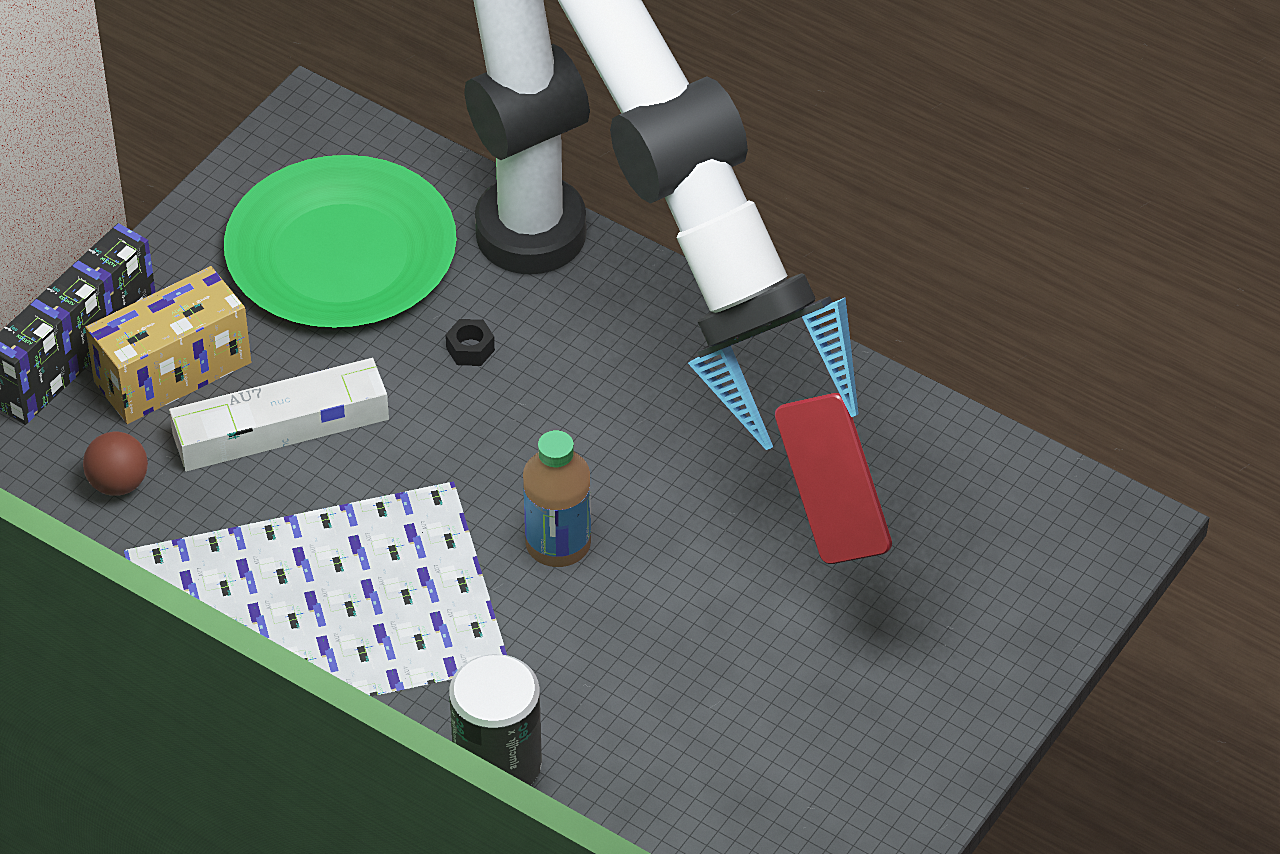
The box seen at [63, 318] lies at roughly 3.57 m from the camera.
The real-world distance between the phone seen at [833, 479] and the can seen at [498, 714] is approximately 0.34 m.
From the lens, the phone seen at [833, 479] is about 3.33 m away.
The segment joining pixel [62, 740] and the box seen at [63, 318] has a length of 0.69 m.
